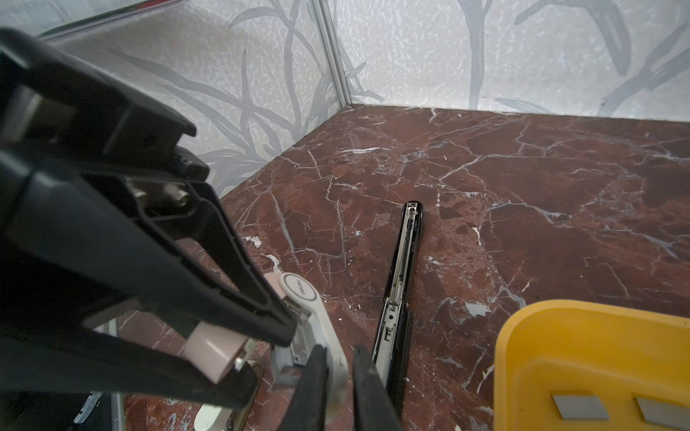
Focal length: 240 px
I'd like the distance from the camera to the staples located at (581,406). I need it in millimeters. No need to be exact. Around 173 millimeters
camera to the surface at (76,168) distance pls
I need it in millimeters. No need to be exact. Around 62 millimeters
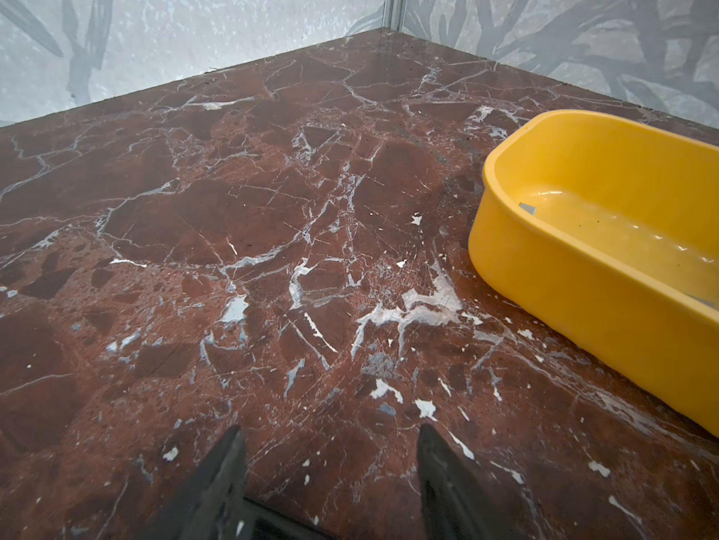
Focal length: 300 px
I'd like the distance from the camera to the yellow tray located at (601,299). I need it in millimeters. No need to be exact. Around 161 millimeters
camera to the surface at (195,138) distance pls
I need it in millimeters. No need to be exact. Around 310 millimeters
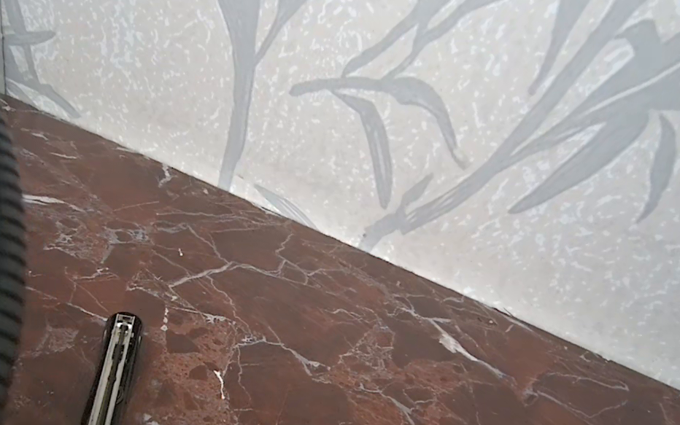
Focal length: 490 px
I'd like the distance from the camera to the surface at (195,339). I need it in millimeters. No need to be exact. Around 382 millimeters
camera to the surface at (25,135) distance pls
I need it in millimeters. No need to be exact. Around 582 millimeters
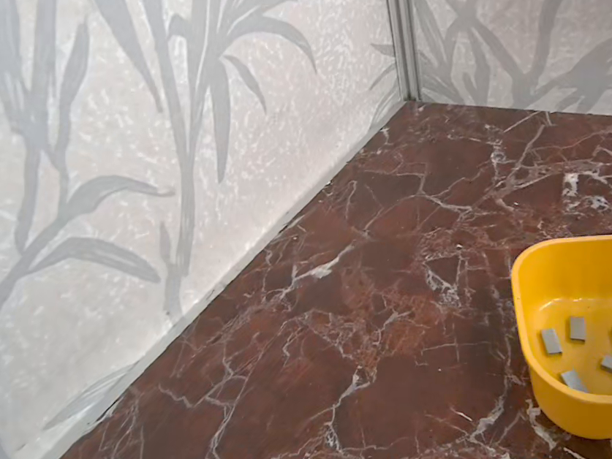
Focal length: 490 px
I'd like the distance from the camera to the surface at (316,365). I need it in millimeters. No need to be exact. Around 490 millimeters
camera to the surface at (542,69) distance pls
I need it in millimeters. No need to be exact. Around 795 millimeters
